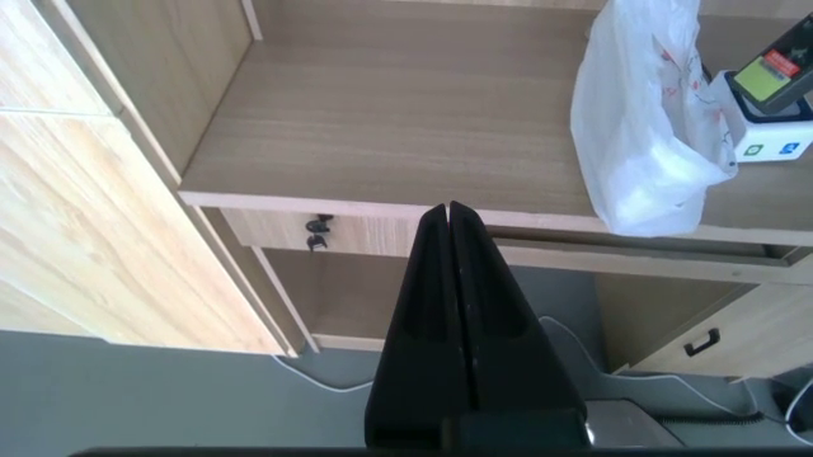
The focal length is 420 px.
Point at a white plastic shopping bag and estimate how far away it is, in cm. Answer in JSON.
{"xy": [642, 114], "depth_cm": 40.5}
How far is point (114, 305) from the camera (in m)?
0.833
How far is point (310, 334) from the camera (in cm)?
103.1
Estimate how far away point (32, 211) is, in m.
0.569
